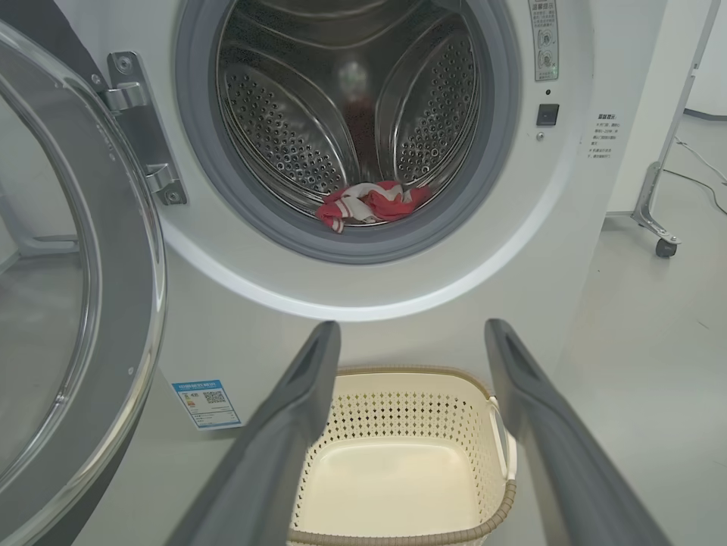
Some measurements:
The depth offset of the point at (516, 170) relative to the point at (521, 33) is 7 cm.
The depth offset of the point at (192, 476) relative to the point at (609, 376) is -21 cm.
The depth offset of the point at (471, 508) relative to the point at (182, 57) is 12 cm.
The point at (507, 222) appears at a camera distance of 44 cm.
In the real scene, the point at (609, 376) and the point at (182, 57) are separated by 89 cm, point to point.
